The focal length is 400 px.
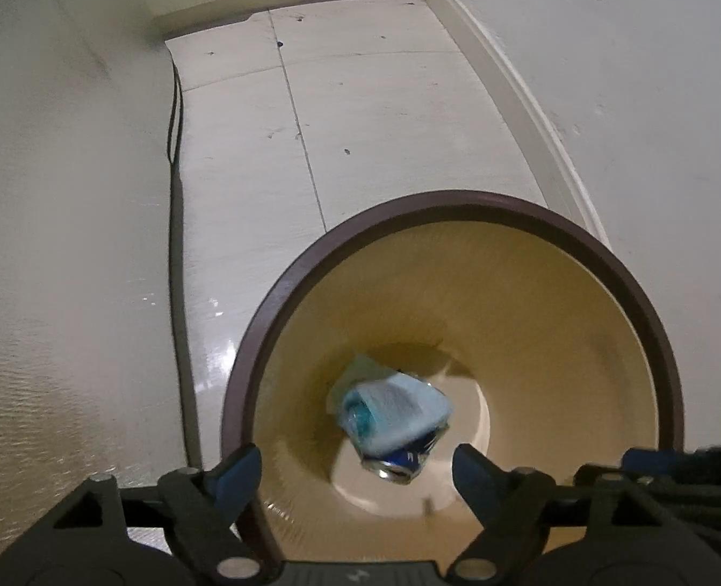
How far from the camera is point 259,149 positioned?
501 mm

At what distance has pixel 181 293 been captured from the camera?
17.08 inches

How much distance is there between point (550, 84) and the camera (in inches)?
17.25

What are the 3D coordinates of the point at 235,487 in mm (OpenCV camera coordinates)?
(-36, 55, 101)

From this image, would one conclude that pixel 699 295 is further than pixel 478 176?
No

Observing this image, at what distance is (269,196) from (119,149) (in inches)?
7.76

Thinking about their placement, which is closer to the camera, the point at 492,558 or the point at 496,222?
the point at 492,558

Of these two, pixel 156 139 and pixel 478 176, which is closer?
pixel 156 139

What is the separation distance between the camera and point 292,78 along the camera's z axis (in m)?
0.549

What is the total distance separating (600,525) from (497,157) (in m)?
0.539

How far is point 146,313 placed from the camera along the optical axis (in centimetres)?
33.7

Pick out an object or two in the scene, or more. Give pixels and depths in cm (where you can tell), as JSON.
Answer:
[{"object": "pale blue wrapper", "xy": [395, 405]}, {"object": "crushed blue can", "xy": [401, 458]}, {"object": "baseboard", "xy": [513, 84], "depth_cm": 50.4}, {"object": "round brown-rimmed bin", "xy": [642, 299], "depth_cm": 18.6}]

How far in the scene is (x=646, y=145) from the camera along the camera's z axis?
0.322m

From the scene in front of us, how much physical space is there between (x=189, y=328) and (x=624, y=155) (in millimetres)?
526

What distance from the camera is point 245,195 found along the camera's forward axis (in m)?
0.478

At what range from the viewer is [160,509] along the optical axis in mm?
73

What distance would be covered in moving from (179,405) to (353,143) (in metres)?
0.384

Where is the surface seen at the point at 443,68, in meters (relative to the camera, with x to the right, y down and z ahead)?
(0.134, -0.375, 0.577)
